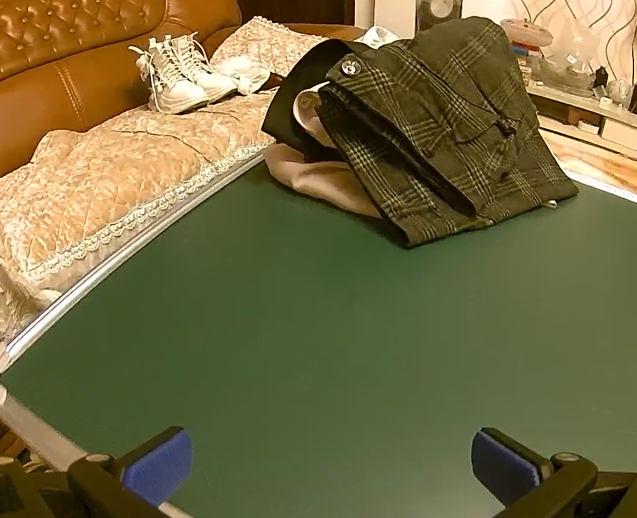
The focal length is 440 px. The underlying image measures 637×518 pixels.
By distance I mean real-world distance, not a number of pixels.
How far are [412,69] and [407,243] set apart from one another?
0.168m

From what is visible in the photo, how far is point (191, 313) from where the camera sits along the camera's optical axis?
29.6cm

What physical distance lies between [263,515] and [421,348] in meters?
0.151

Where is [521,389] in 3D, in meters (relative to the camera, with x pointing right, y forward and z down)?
(0.130, 0.250, 0.080)

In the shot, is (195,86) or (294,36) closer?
(195,86)

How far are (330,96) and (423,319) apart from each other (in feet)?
0.681

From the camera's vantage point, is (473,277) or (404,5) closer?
(473,277)

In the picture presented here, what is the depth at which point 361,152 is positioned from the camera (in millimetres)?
387

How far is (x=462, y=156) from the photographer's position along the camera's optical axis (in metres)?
0.393

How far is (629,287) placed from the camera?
0.337 meters

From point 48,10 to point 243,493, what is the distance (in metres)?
1.484

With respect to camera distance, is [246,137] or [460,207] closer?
[460,207]

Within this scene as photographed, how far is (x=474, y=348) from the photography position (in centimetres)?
28.1

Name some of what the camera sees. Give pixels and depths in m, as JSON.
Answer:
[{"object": "green table", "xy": [329, 339], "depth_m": 0.287}, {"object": "brown leather sofa", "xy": [3, 61], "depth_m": 0.908}, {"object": "beige garment", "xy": [323, 179], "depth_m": 0.418}, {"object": "dark plaid garment", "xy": [447, 138], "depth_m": 0.391}]

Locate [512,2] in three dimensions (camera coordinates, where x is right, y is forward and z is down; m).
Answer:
(0.933, 1.767, -1.318)

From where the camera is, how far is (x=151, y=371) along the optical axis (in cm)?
25.1

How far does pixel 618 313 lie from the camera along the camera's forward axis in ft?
1.014

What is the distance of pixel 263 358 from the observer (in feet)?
0.883
